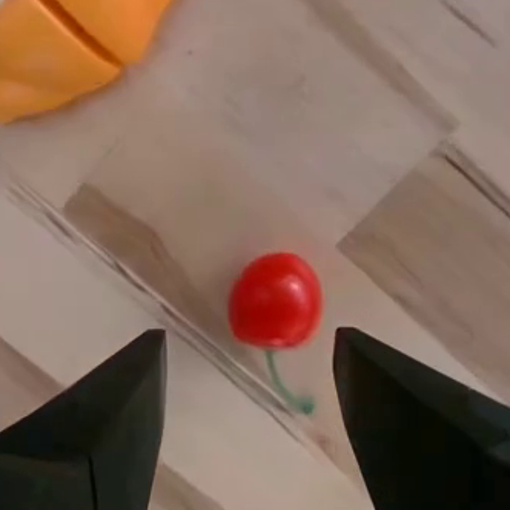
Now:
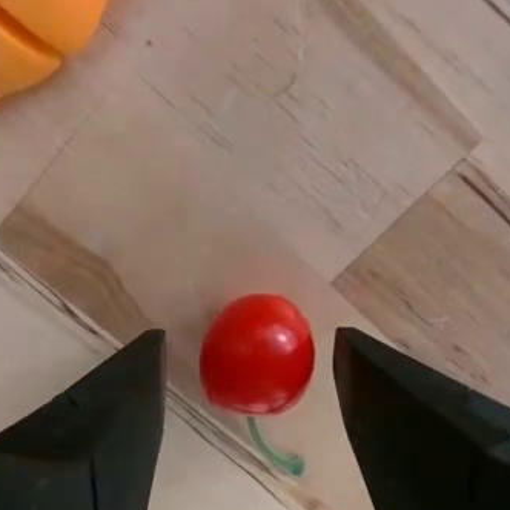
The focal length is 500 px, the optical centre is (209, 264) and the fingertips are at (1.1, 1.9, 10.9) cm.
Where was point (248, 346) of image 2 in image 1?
[267, 293]
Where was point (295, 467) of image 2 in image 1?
[306, 406]
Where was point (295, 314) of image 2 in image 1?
[306, 268]
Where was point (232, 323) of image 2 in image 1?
[254, 275]
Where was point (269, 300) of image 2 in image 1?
[285, 256]
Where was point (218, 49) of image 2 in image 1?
[242, 56]
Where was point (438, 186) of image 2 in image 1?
[423, 163]
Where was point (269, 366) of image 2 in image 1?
[285, 308]
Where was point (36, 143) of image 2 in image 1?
[98, 135]
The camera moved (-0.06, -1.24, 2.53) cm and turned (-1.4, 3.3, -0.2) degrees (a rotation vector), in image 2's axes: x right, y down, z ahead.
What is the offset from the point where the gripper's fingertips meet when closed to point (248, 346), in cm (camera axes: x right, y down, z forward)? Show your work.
In image 1: (267, 293)
Lens distortion: small
With the camera's turn undone = (267, 293) rotated by (1.4, -3.3, 0.2) degrees = (238, 281)
Parallax in y = 281 - 346 = -65 px
Pixels from centre = 281 - 264 = 17 px
Depth = (focal length · move down - pixels from centre · move ahead) / parallax = (500 · (-1.24) - 17 · 2.53) / (-65) = (-620 - 43.01) / (-65) = -663.01 / (-65) = 10.2 cm
Right of the camera = (x - centre x) · depth / focal length = (248 - 209) · 10.2 / 500 = 0.8 cm
Down from the camera = (y - centre y) · depth / focal length = (346 - 264) · 10.2 / 500 = 1.7 cm
From the fingertips = (right, down, depth) - fingertips = (0.8, 1.7, 10.2) - (1.1, 1.9, 10.9) = (-0.3, -0.2, -0.7) cm
Between the fingers? yes
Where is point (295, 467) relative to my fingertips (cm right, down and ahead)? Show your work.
In image 1: (306, 406)
Lens distortion: small
With the camera's turn undone = (306, 406) rotated by (1.4, -3.3, 0.2) degrees = (275, 392)
Parallax in y = 392 - 467 = -75 px
Pixels from centre = 392 - 264 = 128 px
Depth = (focal length · move down - pixels from centre · move ahead) / parallax = (500 · (-1.24) - 128 · 2.53) / (-75) = (-620 - 323.84) / (-75) = -943.84 / (-75) = 12.6 cm
Right of the camera = (x - centre x) · depth / focal length = (295 - 209) · 12.6 / 500 = 2.2 cm
Down from the camera = (y - centre y) · depth / focal length = (467 - 264) · 12.6 / 500 = 5.1 cm
From the fingertips = (right, down, depth) - fingertips = (2.2, 5.1, 12.6) - (1.1, 1.9, 10.9) = (1.1, 3.2, 1.7) cm
Between the fingers? no
